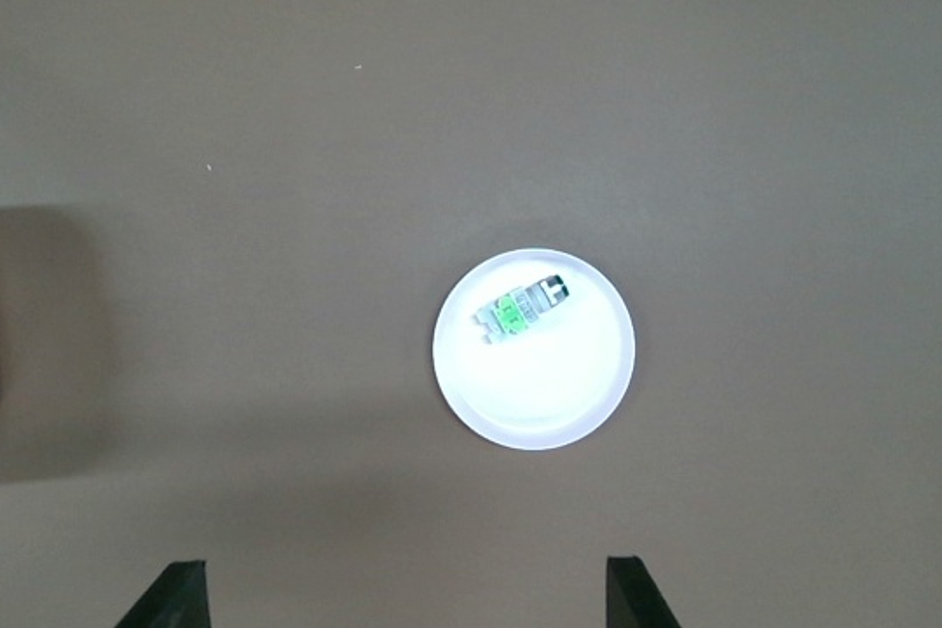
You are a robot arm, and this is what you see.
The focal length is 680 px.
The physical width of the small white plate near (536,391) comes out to 184 mm.
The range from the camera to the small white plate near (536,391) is 631 mm.
